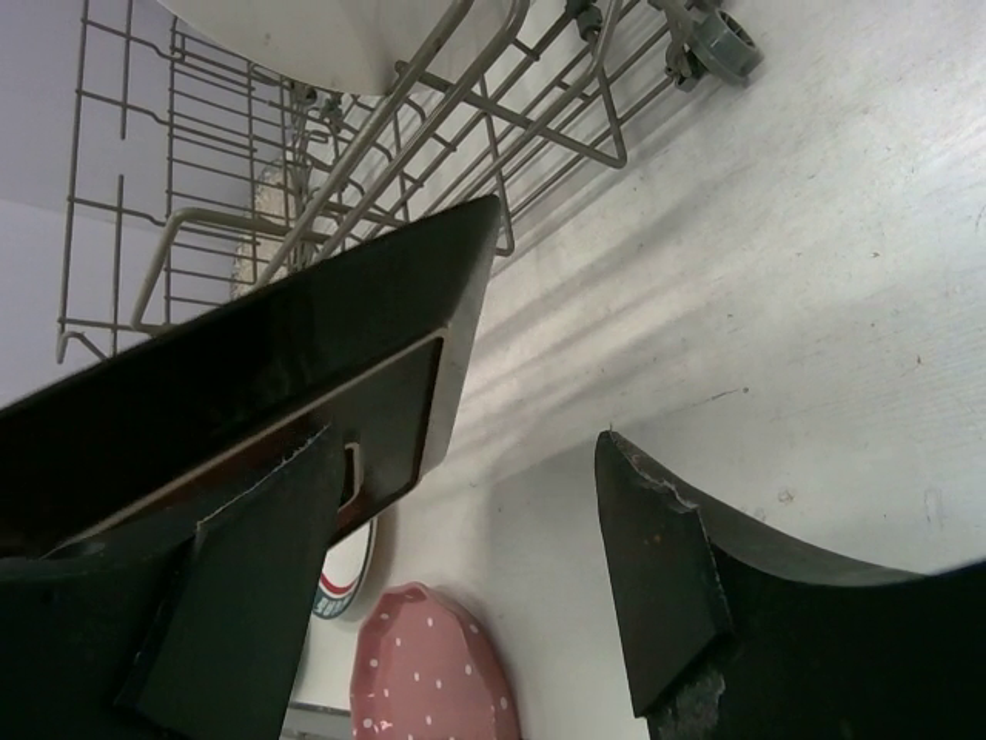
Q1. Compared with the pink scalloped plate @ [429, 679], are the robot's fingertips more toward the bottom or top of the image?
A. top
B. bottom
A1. A

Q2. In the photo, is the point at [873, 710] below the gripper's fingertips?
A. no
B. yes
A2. B

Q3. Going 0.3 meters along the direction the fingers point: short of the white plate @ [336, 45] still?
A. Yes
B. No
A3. B

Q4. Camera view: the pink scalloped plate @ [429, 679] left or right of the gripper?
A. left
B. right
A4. A

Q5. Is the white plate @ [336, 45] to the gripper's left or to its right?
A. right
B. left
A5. B

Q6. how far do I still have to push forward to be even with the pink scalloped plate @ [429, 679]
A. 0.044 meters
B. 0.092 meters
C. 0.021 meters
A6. C

